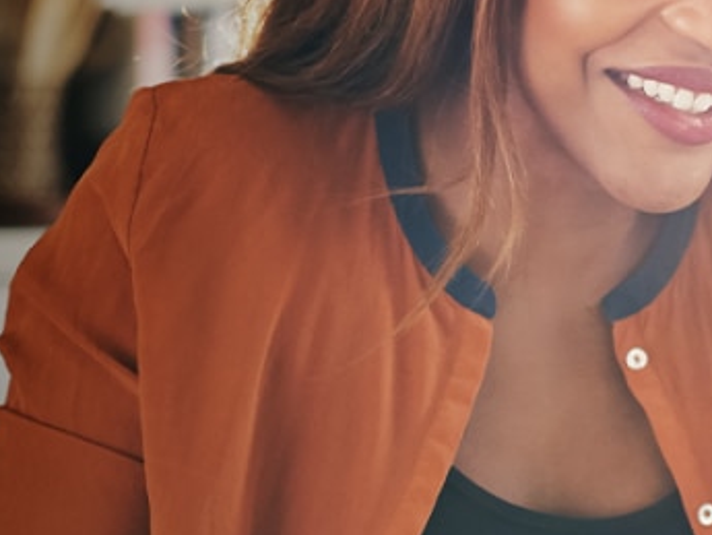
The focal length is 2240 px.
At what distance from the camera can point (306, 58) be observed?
44.0 inches

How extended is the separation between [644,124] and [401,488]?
0.21m

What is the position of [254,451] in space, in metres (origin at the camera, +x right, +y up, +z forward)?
(-0.05, -0.09, 1.06)

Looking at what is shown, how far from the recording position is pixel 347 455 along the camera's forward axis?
1.07 m

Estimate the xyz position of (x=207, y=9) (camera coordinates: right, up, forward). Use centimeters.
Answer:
(-16, 28, 249)

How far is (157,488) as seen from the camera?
101 centimetres

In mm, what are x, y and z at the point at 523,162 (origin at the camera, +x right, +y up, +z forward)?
(82, 52, 1101)

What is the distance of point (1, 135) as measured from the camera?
2.45 m

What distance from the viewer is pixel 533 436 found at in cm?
108

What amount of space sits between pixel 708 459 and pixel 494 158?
181mm

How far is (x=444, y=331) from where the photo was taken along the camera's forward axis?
1075mm

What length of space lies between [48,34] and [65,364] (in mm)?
1490

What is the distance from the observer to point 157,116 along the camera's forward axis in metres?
1.08

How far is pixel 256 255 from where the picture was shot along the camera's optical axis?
3.51 feet

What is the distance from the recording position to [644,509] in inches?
42.6

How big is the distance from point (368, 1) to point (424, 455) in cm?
22

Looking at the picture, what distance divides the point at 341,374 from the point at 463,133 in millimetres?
134

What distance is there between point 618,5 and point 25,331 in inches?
12.3
